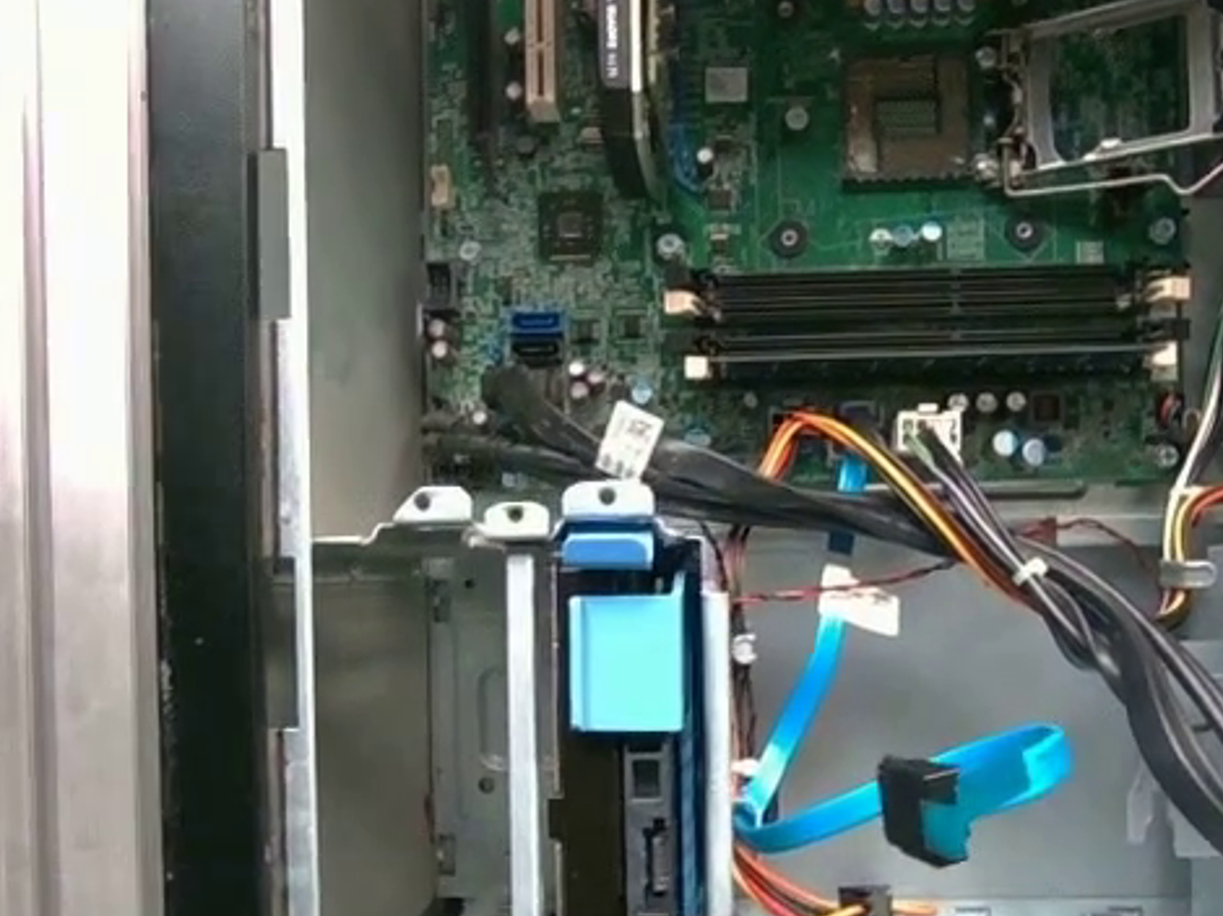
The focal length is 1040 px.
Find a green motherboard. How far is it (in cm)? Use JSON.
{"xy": [828, 100], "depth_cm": 33.3}
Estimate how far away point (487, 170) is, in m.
0.34
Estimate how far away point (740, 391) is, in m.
0.33
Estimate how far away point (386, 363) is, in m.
0.31
